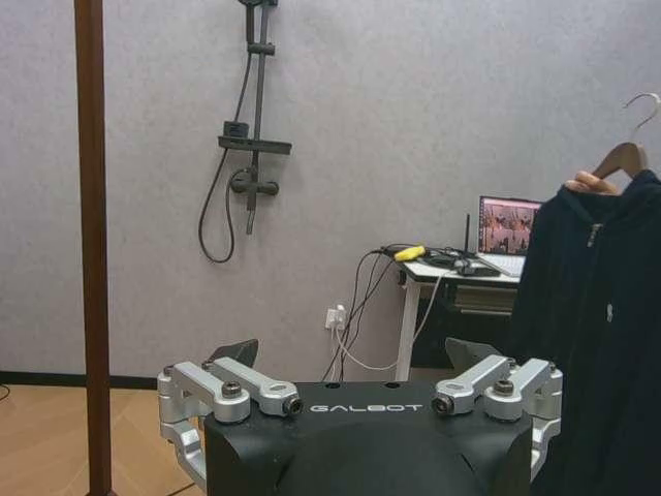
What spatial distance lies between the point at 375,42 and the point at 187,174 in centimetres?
95.2

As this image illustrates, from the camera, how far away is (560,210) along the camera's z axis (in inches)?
30.33

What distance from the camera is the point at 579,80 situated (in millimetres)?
1563

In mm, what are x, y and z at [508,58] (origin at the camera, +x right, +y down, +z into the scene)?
(804, -821, 1526)

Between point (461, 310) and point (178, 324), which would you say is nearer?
point (461, 310)

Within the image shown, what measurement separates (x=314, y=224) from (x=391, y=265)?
392mm

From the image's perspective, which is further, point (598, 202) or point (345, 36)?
point (345, 36)

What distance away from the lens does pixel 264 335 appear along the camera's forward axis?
166.1 cm

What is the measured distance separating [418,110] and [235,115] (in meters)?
0.77

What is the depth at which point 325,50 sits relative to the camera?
1471mm

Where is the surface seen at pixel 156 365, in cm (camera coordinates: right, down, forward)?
(-75.3, 52.8, 165.1)

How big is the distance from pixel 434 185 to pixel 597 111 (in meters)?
0.81

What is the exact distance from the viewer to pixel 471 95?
154.2 centimetres

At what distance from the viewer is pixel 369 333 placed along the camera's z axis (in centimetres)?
169.0

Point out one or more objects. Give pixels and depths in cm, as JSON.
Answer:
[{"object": "garment", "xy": [594, 331], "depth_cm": 66.8}]

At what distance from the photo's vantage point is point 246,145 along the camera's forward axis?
141.4cm

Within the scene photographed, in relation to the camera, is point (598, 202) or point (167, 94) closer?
point (598, 202)

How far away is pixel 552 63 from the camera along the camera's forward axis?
5.061 feet
